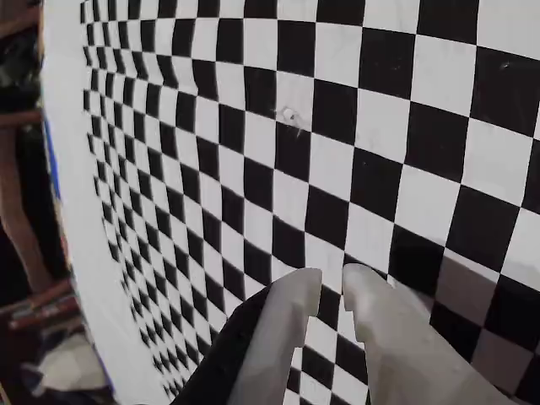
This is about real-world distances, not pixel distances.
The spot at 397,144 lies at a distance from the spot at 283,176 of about 0.058 metres.
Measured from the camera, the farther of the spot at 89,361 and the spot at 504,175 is the spot at 89,361.
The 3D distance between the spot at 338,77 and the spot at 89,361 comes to 1.309 metres.
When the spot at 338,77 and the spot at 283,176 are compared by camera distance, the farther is the spot at 283,176.
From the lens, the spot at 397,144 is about 0.141 metres away.
